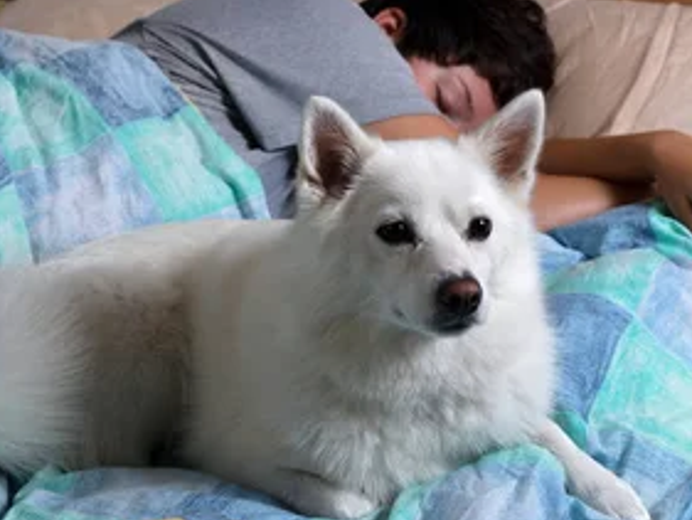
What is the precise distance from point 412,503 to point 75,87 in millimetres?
674

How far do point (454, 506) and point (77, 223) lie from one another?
1.92 ft

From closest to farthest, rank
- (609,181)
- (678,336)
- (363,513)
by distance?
(363,513) → (678,336) → (609,181)

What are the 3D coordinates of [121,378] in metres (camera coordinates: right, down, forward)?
(-0.22, 0.12, 1.47)

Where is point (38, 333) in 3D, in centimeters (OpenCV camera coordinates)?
(-29, 7, 140)

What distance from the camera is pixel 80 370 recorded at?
1432 mm

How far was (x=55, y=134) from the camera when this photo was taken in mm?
1655

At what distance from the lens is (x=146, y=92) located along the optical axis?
5.78ft

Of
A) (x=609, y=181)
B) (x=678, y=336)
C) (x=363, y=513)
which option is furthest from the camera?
(x=609, y=181)

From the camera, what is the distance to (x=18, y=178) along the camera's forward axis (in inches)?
62.9

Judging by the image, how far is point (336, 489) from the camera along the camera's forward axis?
1333mm

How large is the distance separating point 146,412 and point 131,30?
75 centimetres

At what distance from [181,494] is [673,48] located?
1.23 meters

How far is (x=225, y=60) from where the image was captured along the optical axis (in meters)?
1.91

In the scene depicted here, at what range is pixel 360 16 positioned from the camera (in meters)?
1.97

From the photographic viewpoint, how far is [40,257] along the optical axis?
1592mm

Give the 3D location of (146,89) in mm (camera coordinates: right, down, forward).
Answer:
(-236, -202, 1763)

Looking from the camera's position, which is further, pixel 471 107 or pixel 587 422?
pixel 471 107

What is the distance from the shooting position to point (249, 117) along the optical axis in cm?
190

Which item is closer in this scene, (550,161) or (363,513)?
(363,513)

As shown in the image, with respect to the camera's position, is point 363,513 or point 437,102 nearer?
point 363,513

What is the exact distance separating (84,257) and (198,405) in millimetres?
195

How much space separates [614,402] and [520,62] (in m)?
0.75
